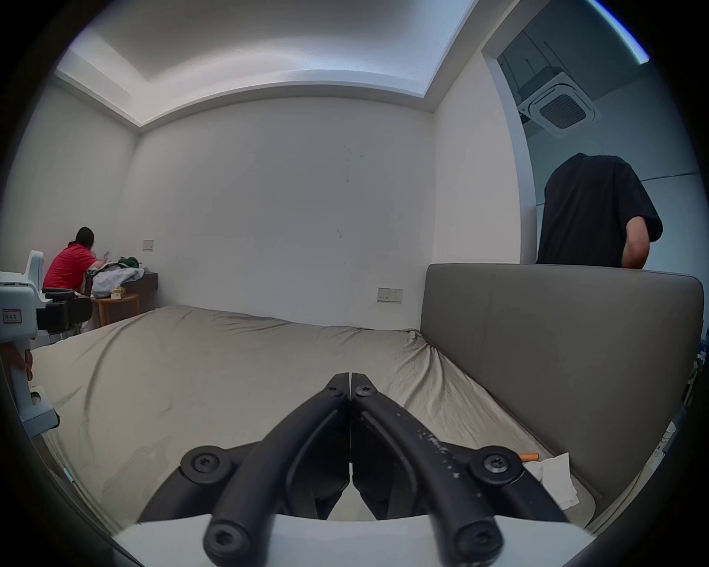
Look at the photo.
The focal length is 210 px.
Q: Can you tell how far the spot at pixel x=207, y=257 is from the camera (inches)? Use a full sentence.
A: The spot at pixel x=207, y=257 appears at a camera distance of 53.6 inches.
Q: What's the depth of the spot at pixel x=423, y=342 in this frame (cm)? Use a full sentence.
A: In this image, the depth of the spot at pixel x=423, y=342 is roughly 126.1 centimetres.
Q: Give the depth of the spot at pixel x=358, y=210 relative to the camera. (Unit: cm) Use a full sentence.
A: Seen from the camera, the spot at pixel x=358, y=210 lies at a depth of 140.6 centimetres.
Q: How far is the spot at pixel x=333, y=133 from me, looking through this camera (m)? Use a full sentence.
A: The spot at pixel x=333, y=133 is at a depth of 1.344 metres.
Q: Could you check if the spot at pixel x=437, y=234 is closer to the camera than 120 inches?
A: Yep.
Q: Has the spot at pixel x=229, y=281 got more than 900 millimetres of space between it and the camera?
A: Yep.
